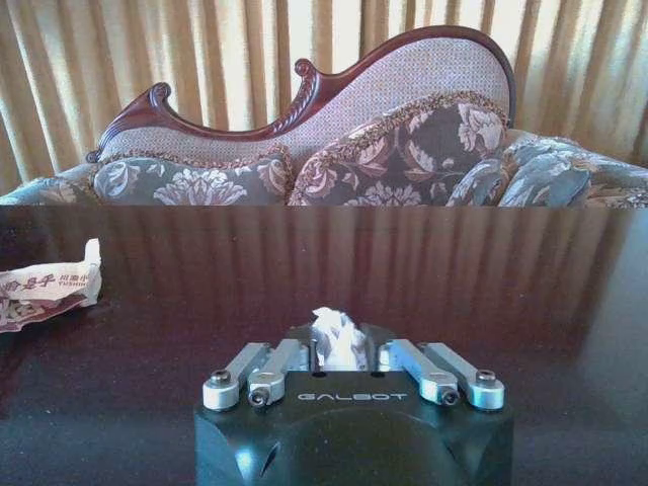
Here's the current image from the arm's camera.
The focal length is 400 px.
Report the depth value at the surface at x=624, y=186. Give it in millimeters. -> 826
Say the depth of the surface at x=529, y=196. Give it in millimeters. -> 842
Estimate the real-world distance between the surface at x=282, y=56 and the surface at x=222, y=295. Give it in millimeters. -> 1914
